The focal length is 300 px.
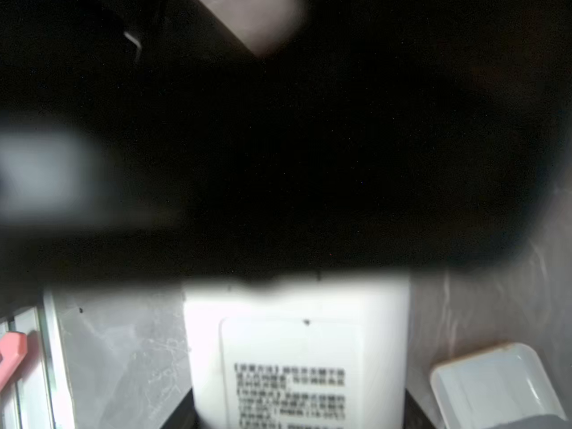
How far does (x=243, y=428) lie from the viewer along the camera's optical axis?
0.071 m

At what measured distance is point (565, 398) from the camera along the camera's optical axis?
0.147 metres

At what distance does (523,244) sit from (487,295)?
3.5 centimetres

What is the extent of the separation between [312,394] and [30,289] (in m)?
0.274

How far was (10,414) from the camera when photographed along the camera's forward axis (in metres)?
0.231

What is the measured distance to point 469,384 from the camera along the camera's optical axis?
158 mm

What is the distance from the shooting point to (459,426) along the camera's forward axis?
0.156 m

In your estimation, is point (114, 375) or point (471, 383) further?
point (114, 375)

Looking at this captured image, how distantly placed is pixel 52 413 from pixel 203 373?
0.778ft

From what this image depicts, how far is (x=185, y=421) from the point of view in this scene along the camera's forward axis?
2.95 inches

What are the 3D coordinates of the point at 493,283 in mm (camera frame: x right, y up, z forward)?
(120, -38, 167)

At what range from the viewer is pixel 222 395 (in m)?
0.071

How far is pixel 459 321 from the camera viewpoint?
167 mm

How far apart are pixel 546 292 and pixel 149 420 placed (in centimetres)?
25.7

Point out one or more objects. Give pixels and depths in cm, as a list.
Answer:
- white remote control (297, 374): 6.6 cm

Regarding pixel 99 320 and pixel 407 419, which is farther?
pixel 99 320

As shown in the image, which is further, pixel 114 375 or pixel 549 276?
pixel 114 375

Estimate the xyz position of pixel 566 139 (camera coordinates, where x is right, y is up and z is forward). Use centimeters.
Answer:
(16.8, 4.2, 17.3)
